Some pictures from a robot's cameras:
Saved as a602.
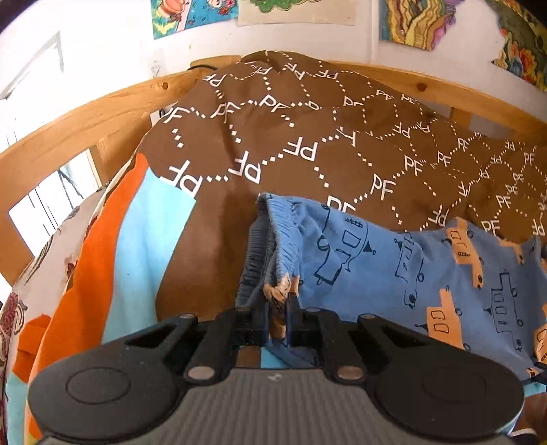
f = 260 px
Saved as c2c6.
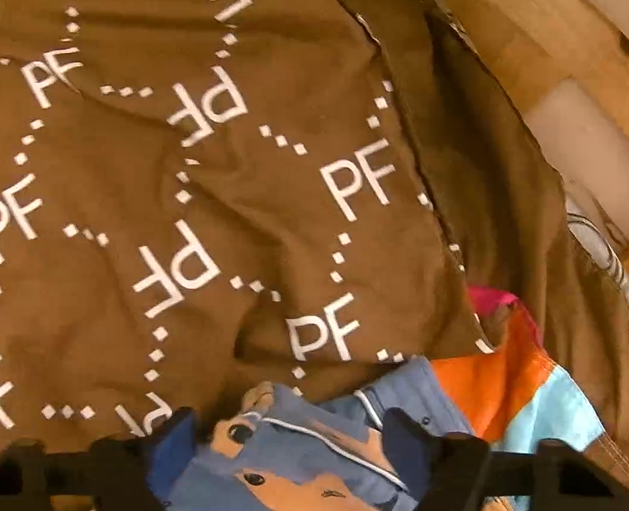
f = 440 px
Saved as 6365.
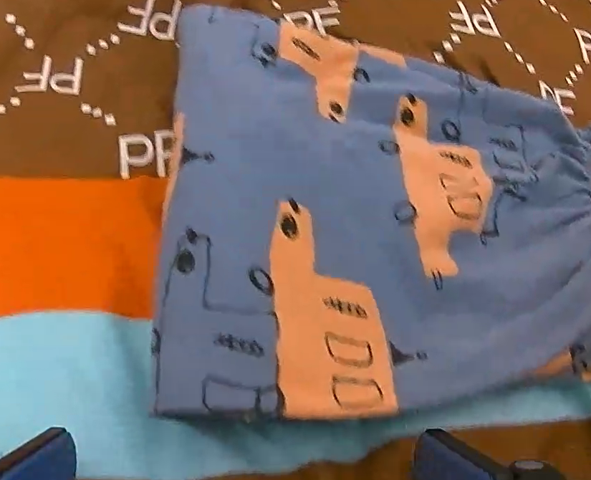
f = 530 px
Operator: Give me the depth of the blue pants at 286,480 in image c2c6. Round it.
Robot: 0.16 m
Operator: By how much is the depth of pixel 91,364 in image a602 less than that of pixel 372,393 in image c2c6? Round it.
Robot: 0.13 m
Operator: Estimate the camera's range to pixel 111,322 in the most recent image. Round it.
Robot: 0.18 m
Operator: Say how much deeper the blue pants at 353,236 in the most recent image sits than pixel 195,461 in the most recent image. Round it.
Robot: 0.03 m
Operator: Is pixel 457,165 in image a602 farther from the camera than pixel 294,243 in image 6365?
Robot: yes
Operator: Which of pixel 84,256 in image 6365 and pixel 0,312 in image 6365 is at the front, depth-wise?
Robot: pixel 0,312 in image 6365
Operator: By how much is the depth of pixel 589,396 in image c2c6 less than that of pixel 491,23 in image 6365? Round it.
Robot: 0.11 m
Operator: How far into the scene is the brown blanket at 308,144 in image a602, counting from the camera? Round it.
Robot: 0.25 m
